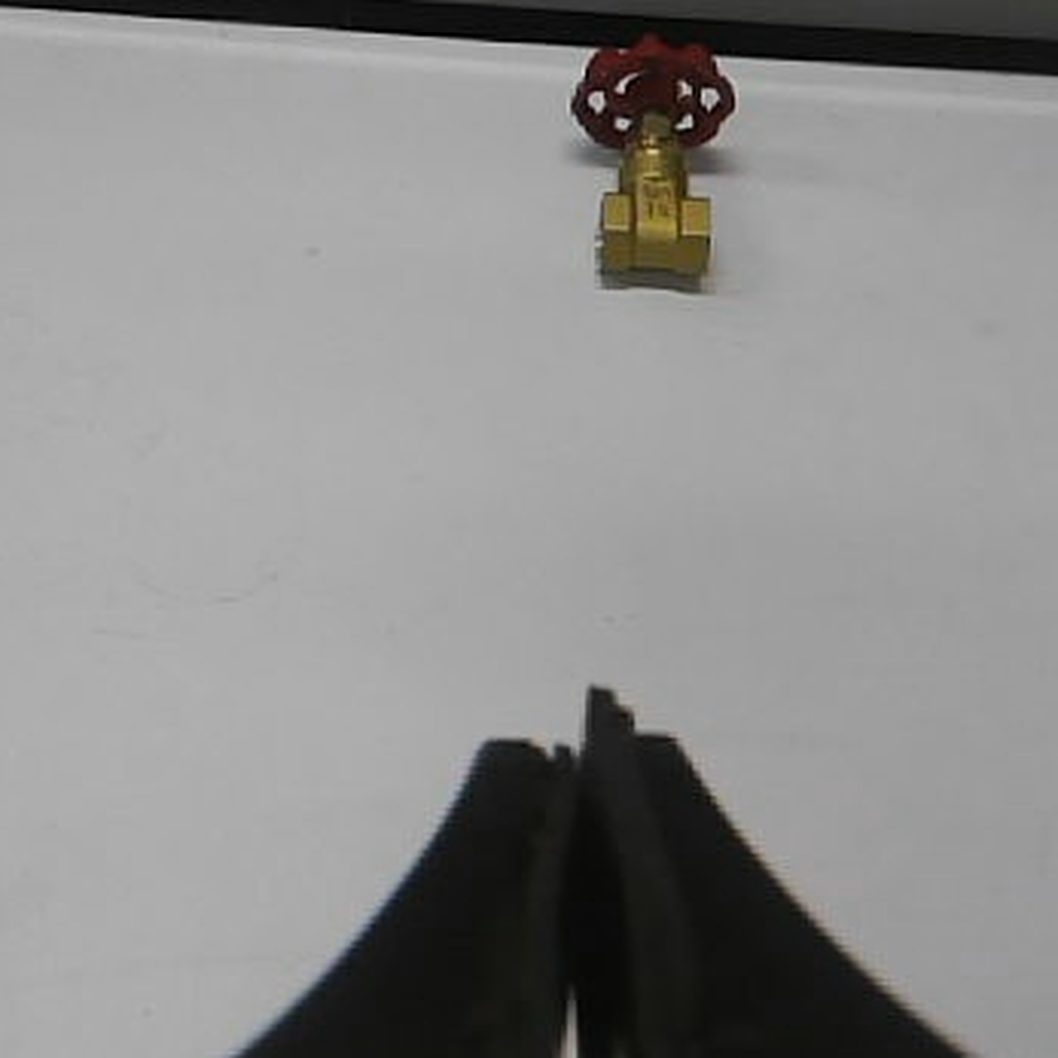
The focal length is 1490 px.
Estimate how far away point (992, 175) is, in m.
0.514
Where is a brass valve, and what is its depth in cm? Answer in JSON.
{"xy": [654, 102], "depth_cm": 48.4}
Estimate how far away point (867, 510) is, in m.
0.419
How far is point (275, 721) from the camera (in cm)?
36.5
